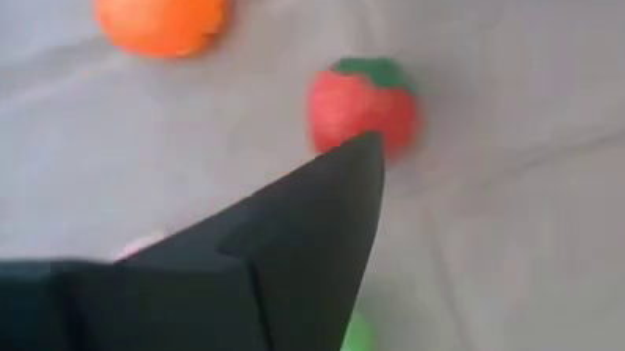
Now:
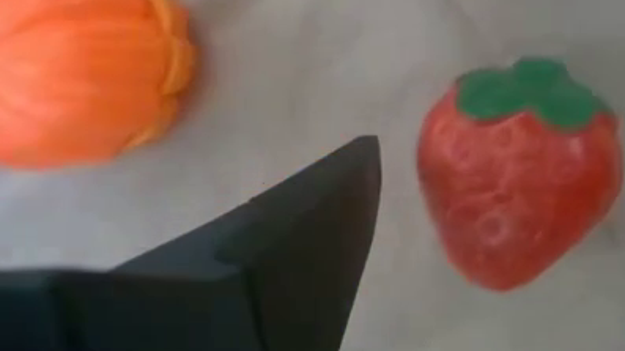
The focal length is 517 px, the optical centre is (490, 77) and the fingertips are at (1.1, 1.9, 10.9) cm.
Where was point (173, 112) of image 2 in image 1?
[205, 44]
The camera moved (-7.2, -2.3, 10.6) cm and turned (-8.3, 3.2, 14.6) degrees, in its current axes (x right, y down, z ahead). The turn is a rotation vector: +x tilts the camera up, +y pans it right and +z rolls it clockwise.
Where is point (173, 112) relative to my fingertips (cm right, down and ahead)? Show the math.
Match in image 1: (205, 44)
Lens distortion: small
With the camera's turn undone = (205, 44) rotated by (8.3, -3.2, -14.6) degrees = (155, 47)
Parallax in y = 47 - 112 = -65 px
Pixels from centre = 47 - 77 = -30 px
Depth = (focal length * move down - pixels from centre * move ahead) / parallax = (517 * (-2.3) - (-30) * 10.6) / (-65) = (-1189.1 - (-318)) / (-65) = -871.1 / (-65) = 13.4 cm
Right of the camera = (x - centre x) * depth / focal length = (173 - 490) * 13.4 / 517 = -8.2 cm
Down from the camera = (y - centre y) * depth / focal length = (112 - 77) * 13.4 / 517 = 0.9 cm
From the fingertips = (right, down, depth) - fingertips = (-8.2, 0.9, 13.4) - (1.1, 1.9, 10.9) = (-9.3, -1.0, 2.5) cm
Is that point where the fingertips would close? no
